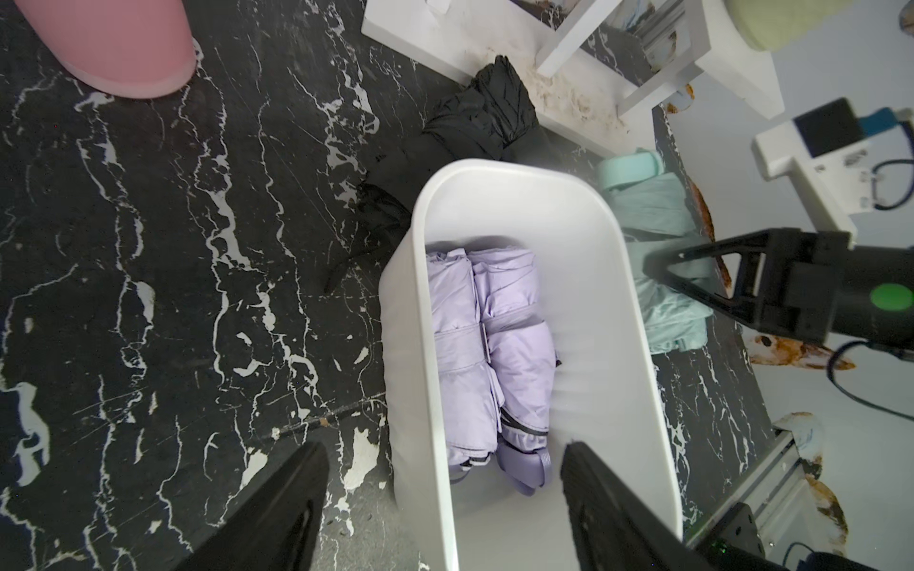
<question>What is the current distance between the fingertips and the pink bottle? [centimetres] Tell me briefly.</question>
<answer>The pink bottle is 29.2 centimetres away.</answer>
<question>I want to know the distance between the gripper fingertips and the white storage box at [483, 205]. [centimetres] Tell me briefly.</question>
<answer>My estimate: 16.4 centimetres.</answer>
